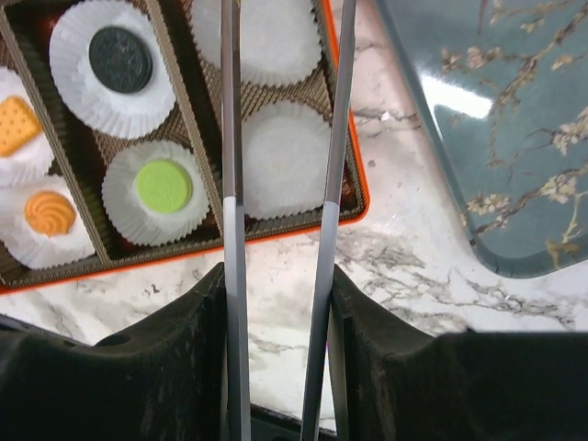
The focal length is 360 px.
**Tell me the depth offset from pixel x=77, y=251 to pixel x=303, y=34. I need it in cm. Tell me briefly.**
Looks like -7.9 cm.

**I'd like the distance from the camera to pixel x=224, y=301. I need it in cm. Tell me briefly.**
Roughly 10.6 cm.

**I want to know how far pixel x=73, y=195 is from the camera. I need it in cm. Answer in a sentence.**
It's about 26.9 cm away.

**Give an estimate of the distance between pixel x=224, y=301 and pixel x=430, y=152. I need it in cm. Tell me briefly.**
Best guess: 23.0 cm.

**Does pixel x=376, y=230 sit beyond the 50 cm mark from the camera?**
No

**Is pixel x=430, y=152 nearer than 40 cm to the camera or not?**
Yes

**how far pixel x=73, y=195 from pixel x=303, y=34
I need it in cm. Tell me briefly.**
Looks like 20.5 cm.

